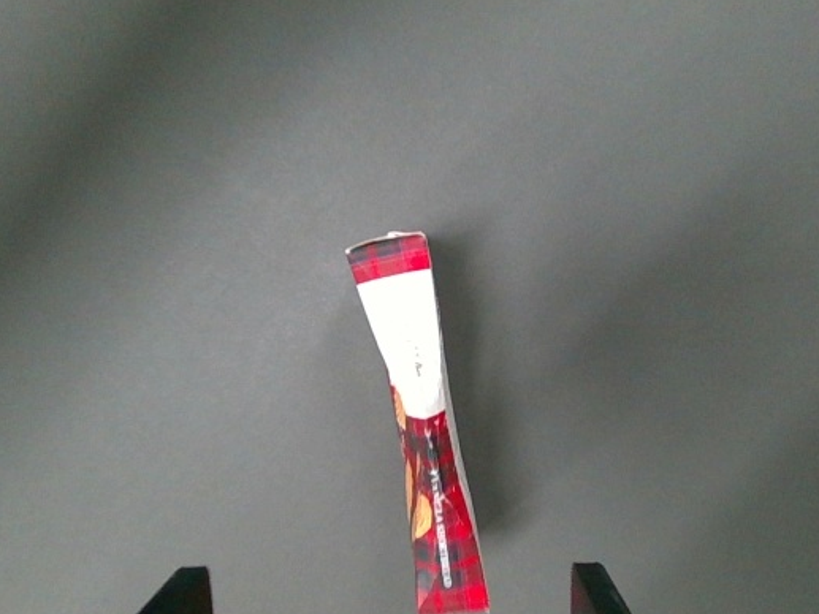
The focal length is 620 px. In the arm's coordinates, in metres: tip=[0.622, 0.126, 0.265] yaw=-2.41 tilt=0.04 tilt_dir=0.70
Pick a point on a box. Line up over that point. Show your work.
Box: pixel (425, 478)
Going straight down, the gripper lands at: (418, 428)
Error right in the image ≈ 0.002 m
Error up in the image ≈ -0.027 m
Image right, in the arm's axes = (cos(yaw), sin(yaw)) = (cos(-2.41), sin(-2.41)) = (-0.744, -0.668)
Image up, in the arm's axes = (-sin(yaw), cos(yaw)) = (0.668, -0.744)
Move = error right · image right + error up · image up = 0.002 · (-0.744, -0.668) + (-0.027) · (0.668, -0.744) = (-0.020, 0.019) m
Target = tip + move = (0.622, 0.126) + (-0.020, 0.019) = (0.602, 0.145) m
Length of the move = √((-0.020)² + 0.019²) = 0.028 m
Lined up before moving (within 0.02 m)? 0.028 ≥ 0.02, so no
